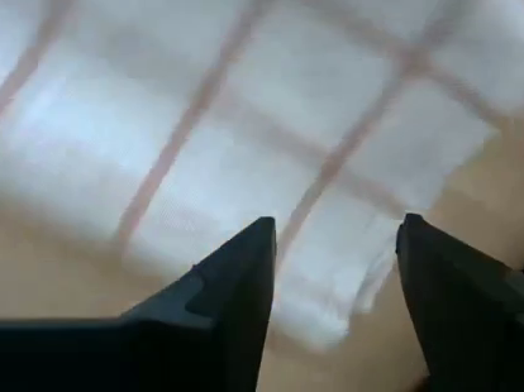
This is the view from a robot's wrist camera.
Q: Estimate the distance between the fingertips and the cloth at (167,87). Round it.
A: ~0.11 meters
